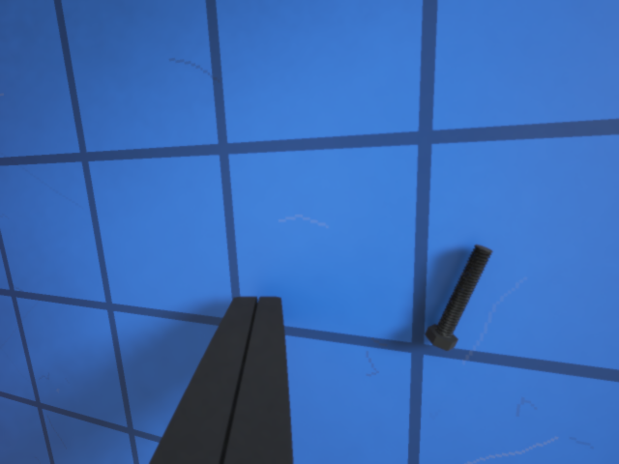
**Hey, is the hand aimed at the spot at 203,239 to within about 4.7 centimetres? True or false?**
True.

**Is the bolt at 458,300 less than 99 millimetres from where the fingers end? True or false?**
True.

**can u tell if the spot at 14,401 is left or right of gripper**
It's left for the spot at 14,401.

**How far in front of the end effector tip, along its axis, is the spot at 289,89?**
I'd say 0.8 inches.

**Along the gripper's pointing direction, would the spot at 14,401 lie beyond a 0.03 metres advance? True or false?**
False.

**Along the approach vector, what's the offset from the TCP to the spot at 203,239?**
About 0.6 inches, forward only.

